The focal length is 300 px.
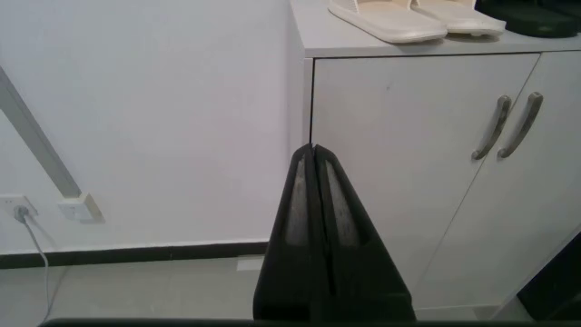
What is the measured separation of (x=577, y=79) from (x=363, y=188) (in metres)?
0.267

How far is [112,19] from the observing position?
46.0 centimetres

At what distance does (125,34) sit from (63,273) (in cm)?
66.5

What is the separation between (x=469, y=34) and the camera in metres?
0.303

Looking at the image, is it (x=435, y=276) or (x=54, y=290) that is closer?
(x=435, y=276)

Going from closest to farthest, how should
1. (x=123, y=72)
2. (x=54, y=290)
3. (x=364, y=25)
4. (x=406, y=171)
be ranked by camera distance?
(x=364, y=25) → (x=406, y=171) → (x=123, y=72) → (x=54, y=290)

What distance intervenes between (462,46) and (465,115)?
0.277 feet

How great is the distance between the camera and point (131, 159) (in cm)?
61.0

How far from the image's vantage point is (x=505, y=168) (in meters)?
0.397

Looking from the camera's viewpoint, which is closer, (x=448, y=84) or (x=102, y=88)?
(x=448, y=84)

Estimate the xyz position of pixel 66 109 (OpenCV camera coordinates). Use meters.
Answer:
(-0.404, -0.100, 0.536)

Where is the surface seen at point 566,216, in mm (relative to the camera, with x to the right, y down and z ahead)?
(454, 86, 476)

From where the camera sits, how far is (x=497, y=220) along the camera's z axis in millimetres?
464

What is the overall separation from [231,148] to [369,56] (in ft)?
1.283

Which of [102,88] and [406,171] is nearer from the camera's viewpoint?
[406,171]

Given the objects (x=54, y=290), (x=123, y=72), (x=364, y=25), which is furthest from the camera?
(x=54, y=290)

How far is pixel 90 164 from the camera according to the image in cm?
60.9

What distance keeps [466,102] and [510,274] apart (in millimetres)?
447

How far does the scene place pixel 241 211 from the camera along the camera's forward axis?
731 mm

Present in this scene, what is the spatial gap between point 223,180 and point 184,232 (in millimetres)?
213

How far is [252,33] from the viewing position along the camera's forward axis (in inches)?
19.47

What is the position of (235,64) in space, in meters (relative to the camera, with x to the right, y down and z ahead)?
(-0.093, -0.175, 0.521)

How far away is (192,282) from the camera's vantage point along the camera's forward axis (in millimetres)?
773
